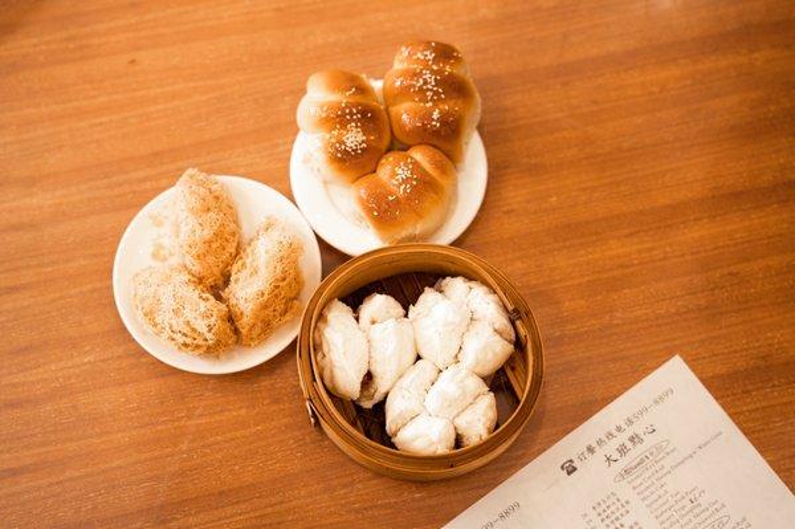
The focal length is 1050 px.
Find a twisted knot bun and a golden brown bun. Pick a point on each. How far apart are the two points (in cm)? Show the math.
Twisted knot bun: at (432, 98), depth: about 79.5 cm
Golden brown bun: at (265, 283), depth: about 73.2 cm
Offset in the image plane: about 18.2 cm
Depth offset = 79.5 - 73.2 = 6.3 cm
Straight-line distance = sqrt(offset in the image plane^2 + depth offset^2) = sqrt(18.2^2 + 6.3^2) = 19.3 cm
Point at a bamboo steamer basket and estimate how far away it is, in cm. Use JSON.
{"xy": [406, 289], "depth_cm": 76.5}
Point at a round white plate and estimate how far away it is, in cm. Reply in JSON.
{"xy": [158, 243], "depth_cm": 77.7}
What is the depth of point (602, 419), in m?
0.760
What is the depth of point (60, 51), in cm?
87.8
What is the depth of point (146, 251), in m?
0.774
